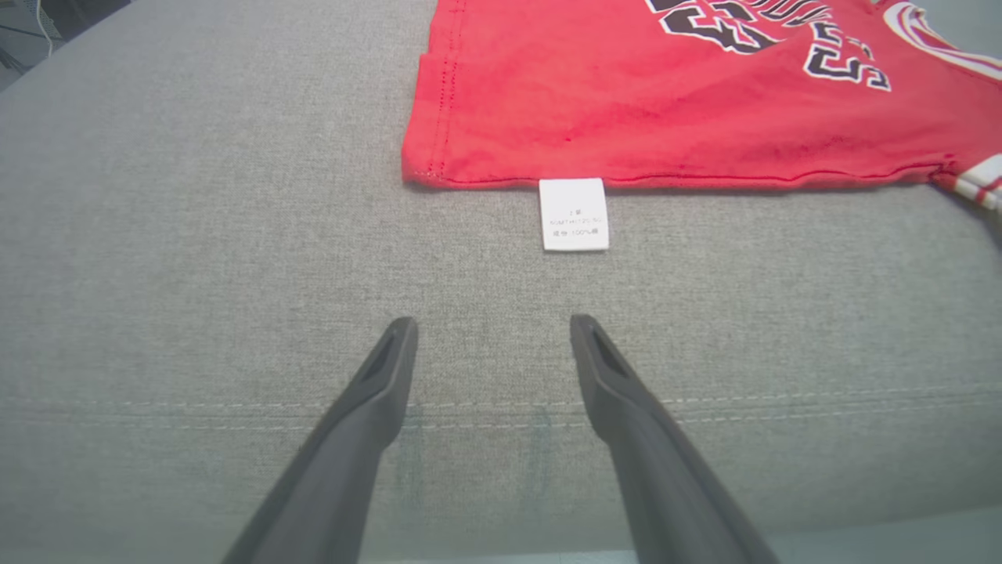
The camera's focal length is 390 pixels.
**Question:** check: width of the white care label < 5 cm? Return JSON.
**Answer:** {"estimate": true}

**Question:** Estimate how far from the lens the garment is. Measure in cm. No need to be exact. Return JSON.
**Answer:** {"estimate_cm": 20}

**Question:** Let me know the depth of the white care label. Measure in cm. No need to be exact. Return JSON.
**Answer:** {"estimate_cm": 15}

